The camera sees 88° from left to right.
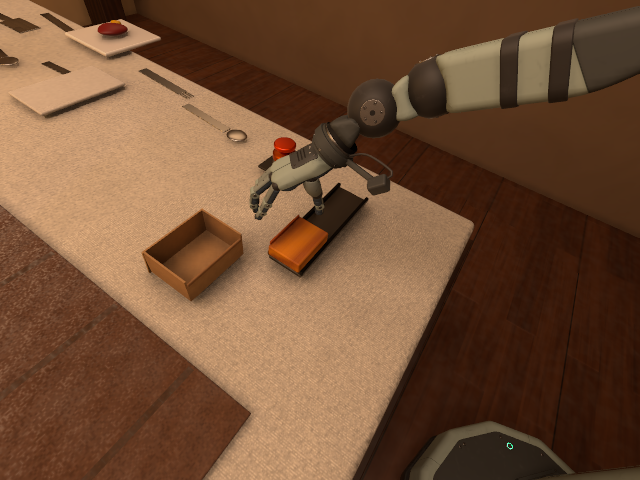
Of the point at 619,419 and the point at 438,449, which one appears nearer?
the point at 438,449

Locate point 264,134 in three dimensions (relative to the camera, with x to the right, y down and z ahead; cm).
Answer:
(-14.2, -26.9, 83.9)

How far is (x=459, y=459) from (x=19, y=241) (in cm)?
110.8

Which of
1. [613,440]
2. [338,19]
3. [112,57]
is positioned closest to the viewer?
[112,57]

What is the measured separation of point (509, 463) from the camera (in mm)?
891

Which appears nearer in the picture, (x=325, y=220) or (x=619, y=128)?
(x=325, y=220)

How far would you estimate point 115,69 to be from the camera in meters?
0.95

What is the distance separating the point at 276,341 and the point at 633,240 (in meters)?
2.34

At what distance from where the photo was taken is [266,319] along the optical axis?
0.52 meters

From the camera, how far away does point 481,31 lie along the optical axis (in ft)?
5.71

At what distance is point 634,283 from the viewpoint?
1690 millimetres

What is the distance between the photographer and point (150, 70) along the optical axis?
3.179 feet

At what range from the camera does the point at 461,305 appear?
1484 millimetres

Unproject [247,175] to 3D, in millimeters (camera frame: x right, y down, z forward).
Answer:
(-162, -144, 734)

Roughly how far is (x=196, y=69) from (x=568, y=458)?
3121 mm

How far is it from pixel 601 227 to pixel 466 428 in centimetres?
170.6

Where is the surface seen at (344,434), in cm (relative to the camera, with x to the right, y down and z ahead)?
(3.2, 25.7, 43.5)

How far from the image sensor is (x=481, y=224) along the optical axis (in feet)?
6.02

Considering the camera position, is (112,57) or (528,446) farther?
(112,57)

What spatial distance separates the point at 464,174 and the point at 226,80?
187.1 cm

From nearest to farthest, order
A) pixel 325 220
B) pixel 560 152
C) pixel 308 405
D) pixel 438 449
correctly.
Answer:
pixel 308 405 < pixel 325 220 < pixel 438 449 < pixel 560 152

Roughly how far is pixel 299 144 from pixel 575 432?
1.41 metres

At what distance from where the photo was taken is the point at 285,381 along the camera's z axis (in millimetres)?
469
